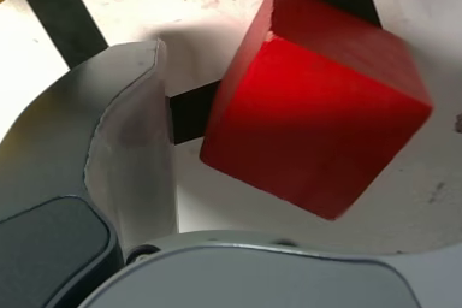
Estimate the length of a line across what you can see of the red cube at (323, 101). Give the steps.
Physical span ≈ 5.2 cm
Opposite edges: (280, 196), (361, 21)
Apparent span = sqrt((361 - 280)^2 + (196 - 21)^2) = 193 px
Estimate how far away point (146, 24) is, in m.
0.149
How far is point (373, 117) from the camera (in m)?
0.102
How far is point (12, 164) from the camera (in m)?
0.084
